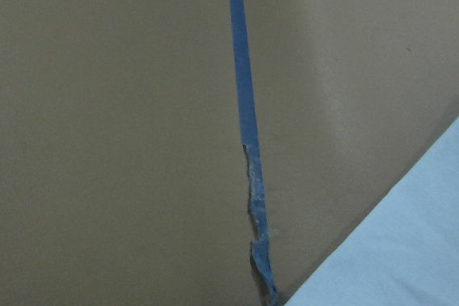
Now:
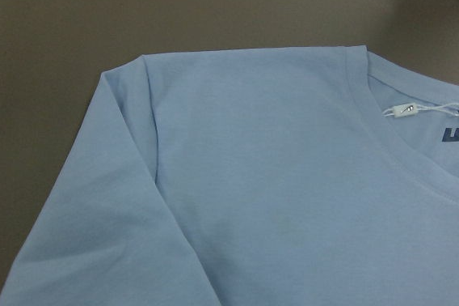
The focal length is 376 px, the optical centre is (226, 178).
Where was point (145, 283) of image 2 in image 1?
out of view
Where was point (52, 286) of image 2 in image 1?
out of view
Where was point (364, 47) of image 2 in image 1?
out of view
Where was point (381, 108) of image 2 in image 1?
out of view
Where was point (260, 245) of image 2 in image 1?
out of view
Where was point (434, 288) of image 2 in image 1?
out of view
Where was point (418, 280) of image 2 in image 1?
out of view
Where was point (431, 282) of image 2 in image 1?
out of view
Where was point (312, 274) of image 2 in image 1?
out of view
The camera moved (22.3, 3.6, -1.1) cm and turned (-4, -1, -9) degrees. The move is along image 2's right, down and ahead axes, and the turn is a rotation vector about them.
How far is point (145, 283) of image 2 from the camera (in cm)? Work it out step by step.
In image 1: out of view, so can't triangulate
Estimated depth ≈ 19.4 cm
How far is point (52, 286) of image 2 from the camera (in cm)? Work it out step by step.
In image 1: out of view, so can't triangulate
Estimated depth ≈ 18.9 cm
